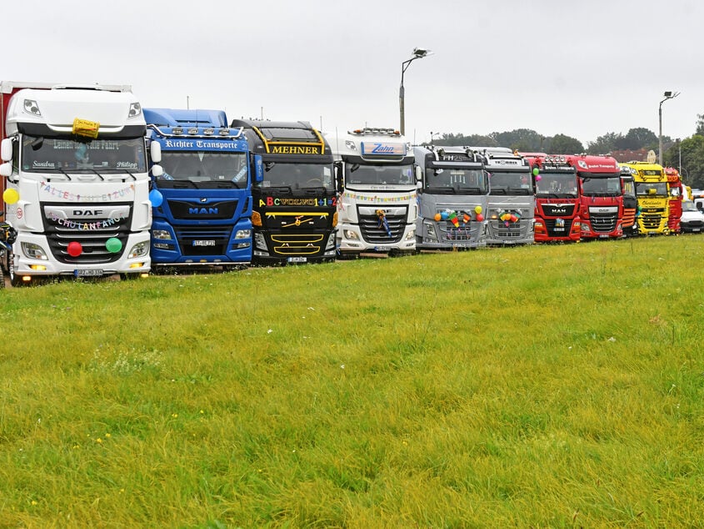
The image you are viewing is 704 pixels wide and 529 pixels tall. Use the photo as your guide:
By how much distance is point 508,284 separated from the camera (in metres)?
10.6

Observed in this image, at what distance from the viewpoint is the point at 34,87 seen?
15263mm

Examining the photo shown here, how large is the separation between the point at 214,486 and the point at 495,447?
159cm

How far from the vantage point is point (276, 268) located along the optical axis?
1644cm

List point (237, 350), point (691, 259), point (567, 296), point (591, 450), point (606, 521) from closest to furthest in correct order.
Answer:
point (606, 521) → point (591, 450) → point (237, 350) → point (567, 296) → point (691, 259)

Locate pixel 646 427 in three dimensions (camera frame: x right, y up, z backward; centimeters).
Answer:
(177, -97, -435)

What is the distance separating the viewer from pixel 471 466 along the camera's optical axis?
12.9 feet

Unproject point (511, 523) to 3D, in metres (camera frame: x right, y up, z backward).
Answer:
(0.72, -1.17, -3.30)

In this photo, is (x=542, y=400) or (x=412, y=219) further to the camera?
(x=412, y=219)

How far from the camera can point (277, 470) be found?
402cm

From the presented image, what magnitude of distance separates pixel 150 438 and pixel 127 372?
1716 mm

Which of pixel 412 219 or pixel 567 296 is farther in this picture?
pixel 412 219

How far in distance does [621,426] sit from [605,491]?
3.13ft

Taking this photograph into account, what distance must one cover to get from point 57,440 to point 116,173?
9.92m

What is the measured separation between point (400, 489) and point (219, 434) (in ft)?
4.62

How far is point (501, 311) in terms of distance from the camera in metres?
8.49

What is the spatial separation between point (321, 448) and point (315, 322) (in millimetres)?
3954

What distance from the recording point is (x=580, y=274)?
11.4 m

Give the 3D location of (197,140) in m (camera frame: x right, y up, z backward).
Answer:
(-3.35, 2.69, -16.01)

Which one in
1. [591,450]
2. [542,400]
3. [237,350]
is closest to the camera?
[591,450]

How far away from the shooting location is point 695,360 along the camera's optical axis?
18.9ft

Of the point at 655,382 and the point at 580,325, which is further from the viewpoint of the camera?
the point at 580,325

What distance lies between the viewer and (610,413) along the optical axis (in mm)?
4630
